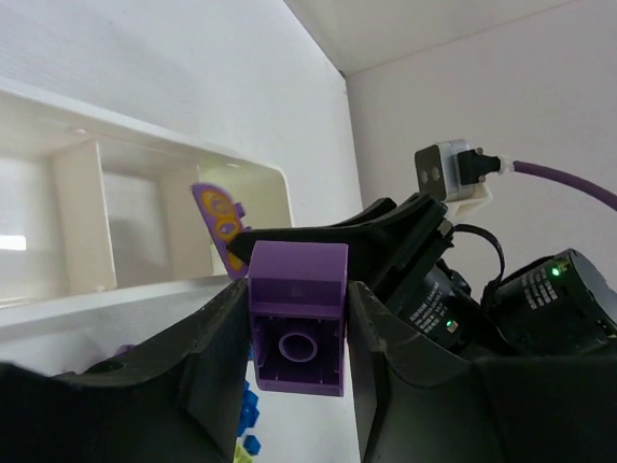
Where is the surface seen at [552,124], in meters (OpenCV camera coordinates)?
(0.444, -0.195, 0.749)

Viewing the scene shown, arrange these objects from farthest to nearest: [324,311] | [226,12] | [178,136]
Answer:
1. [226,12]
2. [178,136]
3. [324,311]

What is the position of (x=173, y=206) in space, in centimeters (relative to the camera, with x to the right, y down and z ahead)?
(-10.1, -1.9, 32.1)

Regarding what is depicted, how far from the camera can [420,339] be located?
3.53 inches

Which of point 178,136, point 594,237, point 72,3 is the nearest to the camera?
point 178,136

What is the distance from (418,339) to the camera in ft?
0.294

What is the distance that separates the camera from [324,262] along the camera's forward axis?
137 mm

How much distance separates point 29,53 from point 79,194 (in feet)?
0.305

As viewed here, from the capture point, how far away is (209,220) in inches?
9.76

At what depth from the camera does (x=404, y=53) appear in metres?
0.860

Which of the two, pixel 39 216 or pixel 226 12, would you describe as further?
pixel 226 12

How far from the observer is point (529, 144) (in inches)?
30.01

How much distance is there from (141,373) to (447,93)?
0.876m

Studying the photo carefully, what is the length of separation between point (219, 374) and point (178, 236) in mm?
241

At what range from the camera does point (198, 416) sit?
3.04 inches

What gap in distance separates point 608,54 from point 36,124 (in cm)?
87.7

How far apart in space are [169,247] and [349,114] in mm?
634

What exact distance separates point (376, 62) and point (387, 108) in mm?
97

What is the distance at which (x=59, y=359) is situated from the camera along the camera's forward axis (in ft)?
0.773

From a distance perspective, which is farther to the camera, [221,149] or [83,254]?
[221,149]

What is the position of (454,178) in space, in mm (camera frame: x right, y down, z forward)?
(97, -35, 276)

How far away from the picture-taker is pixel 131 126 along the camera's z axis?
0.770ft

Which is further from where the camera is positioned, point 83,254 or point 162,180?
point 162,180
